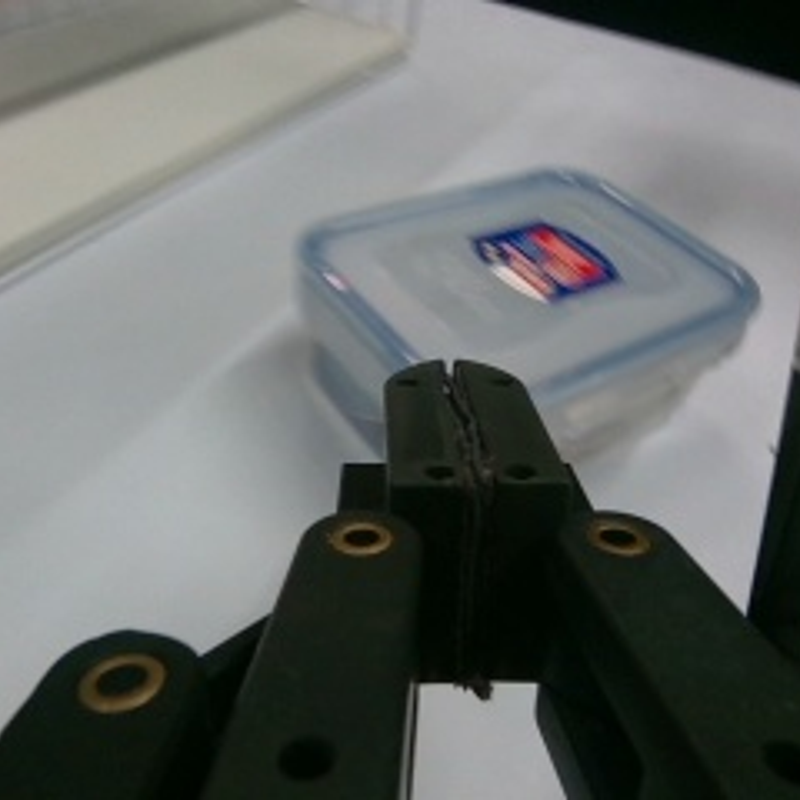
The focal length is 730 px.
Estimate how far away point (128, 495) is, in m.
0.200
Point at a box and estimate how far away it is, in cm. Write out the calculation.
Pixel: (525, 275)
Endpoints: (313, 368), (746, 272)
Span in the image = √((746 - 313)² + (368 - 272)²) = 444 px
Physical span ≈ 13.9 cm
Distance = focal length × physical span / span in the image = 730 × 13.9 / 444 = 22.9 cm
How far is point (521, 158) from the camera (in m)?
0.377
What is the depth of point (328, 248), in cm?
21.1
